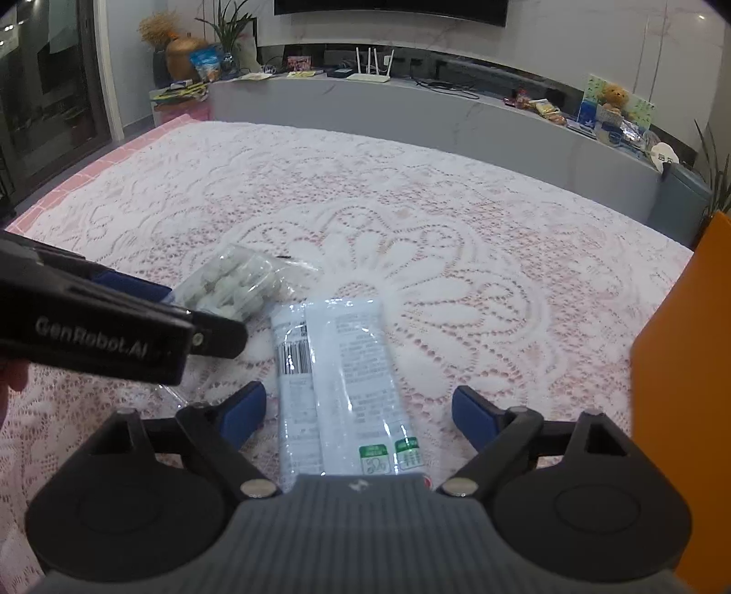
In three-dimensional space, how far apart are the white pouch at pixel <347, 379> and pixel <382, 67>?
approx. 1.78 m

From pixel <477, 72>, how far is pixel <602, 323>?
approx. 1.71 m

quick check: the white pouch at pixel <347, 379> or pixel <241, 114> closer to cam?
the white pouch at pixel <347, 379>

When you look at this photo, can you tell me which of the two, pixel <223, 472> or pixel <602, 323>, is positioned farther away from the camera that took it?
pixel <602, 323>

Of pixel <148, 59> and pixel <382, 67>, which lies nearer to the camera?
pixel <382, 67>

